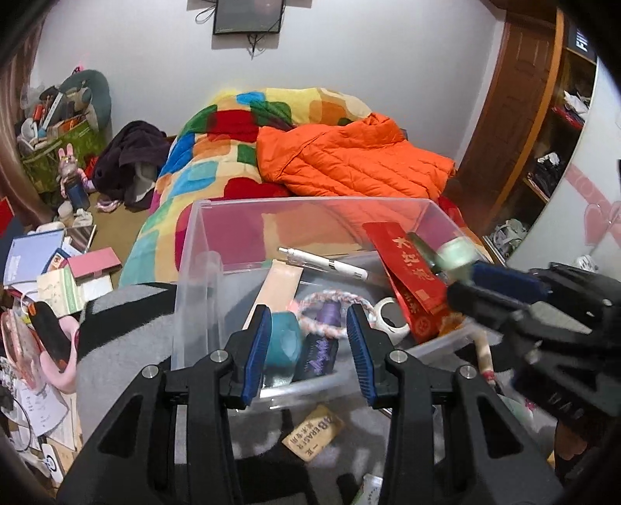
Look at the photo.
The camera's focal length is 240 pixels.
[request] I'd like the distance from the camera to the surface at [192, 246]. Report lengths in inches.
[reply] It's about 5.8 in away.
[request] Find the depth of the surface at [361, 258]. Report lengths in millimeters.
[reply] Roughly 268 mm from the viewpoint.
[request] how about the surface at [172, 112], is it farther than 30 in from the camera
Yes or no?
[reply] Yes
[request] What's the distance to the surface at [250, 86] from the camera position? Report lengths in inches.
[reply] Estimated at 48.8 in.
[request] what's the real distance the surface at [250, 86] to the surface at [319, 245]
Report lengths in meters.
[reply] About 1.504 m, straight-line.
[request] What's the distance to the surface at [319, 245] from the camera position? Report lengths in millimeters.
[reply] I'd estimate 249 mm.
